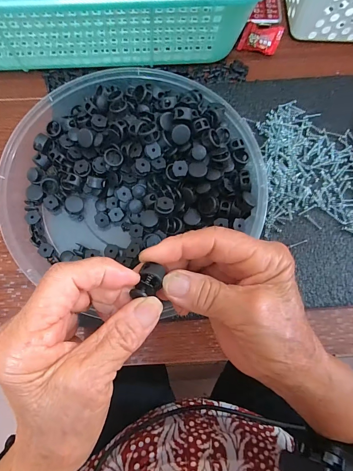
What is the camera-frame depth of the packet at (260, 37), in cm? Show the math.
Opposite edges: (241, 35), (280, 41)
Physical size across the view ≈ 4.5 cm
Size in the image = √((280 - 241)² + (41 - 35)²) = 39 px
Focal length ≈ 290 px
Distance from the camera = focal length · physical size / size in the image = 290 · 4.5 / 39 = 33.5 cm
